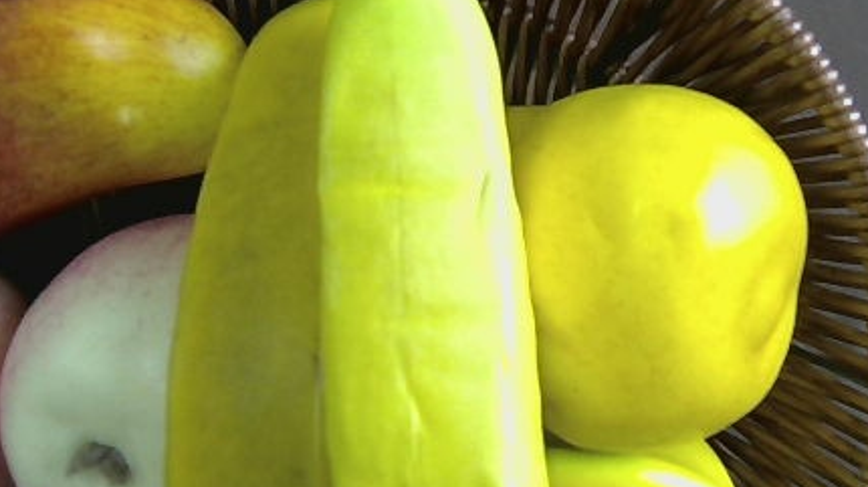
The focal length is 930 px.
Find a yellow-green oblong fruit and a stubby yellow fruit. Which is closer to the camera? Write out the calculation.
Yellow-green oblong fruit: pixel (432, 419), depth ≈ 15.2 cm
Stubby yellow fruit: pixel (661, 205), depth ≈ 17.2 cm
Comparison: 15.2 < 17.2
Closer: yellow-green oblong fruit
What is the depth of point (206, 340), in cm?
17.6
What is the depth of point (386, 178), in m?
0.164
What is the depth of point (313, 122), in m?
0.182
